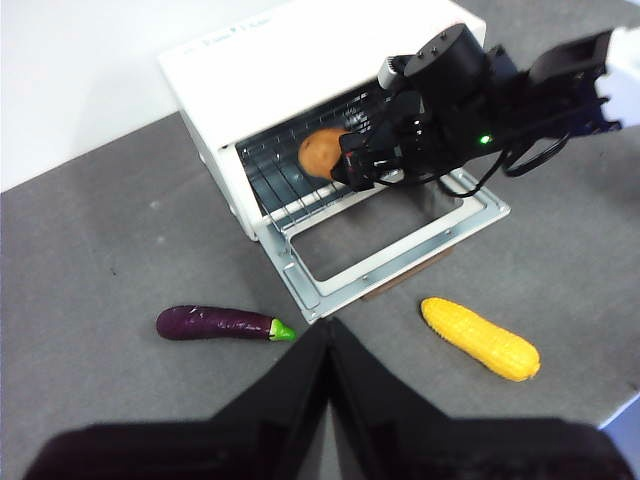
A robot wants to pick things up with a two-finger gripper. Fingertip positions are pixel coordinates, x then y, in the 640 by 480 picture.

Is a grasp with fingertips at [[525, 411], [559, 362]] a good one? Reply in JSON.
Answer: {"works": false, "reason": "slips"}

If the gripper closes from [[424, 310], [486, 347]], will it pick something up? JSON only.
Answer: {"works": false, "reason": "too_narrow"}

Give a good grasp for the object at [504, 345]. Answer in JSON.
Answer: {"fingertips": [[462, 376], [500, 317]]}

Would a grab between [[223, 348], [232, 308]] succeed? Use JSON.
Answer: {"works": true}

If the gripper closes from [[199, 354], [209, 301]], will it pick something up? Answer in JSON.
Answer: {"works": true}

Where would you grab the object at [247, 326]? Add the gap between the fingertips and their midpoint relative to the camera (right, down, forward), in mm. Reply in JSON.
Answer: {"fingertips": [[212, 357], [227, 300]], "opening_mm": 76, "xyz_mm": [-133, 108, 564]}

